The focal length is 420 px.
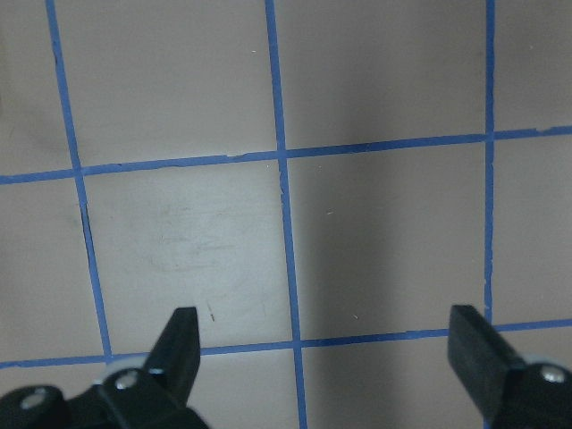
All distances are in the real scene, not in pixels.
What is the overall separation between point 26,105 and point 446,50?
0.47 metres

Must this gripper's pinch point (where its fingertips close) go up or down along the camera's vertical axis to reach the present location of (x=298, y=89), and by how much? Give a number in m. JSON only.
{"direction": "up", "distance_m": 0.177}

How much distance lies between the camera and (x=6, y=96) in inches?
18.50

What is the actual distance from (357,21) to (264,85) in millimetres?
122

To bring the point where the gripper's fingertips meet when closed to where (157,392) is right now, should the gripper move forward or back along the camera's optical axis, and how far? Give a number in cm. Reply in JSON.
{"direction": "back", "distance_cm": 6.3}

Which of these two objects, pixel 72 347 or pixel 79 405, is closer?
pixel 79 405

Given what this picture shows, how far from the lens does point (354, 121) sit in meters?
0.47

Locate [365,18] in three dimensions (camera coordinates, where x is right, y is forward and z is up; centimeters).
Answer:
(7.9, 45.5, 21.2)

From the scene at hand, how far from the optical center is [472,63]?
18.24 inches

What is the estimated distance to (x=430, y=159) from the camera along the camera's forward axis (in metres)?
0.48

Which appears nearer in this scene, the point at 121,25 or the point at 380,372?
the point at 121,25

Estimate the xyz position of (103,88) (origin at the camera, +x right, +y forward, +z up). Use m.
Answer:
(-0.213, 0.468, 0.140)

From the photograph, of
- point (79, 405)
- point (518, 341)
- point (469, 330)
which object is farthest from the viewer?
point (518, 341)

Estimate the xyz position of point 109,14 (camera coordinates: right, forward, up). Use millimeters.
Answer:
(-200, 454, 216)

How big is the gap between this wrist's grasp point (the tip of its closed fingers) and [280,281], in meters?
0.35

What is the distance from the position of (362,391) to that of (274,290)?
6.94 inches

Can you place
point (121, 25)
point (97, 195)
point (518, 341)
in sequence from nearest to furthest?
point (121, 25) → point (97, 195) → point (518, 341)

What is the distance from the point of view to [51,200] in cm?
49.2

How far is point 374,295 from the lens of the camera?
1.684 ft

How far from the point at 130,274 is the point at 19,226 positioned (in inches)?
5.59

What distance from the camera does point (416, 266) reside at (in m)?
0.51

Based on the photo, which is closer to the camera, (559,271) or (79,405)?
(79,405)

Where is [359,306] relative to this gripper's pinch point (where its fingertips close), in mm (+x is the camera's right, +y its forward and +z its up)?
(70, 357, -76)

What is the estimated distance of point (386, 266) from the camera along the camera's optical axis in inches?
19.95

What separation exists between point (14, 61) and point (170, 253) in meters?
0.27

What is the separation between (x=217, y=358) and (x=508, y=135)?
1.445 ft

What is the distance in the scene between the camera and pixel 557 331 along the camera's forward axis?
522 mm
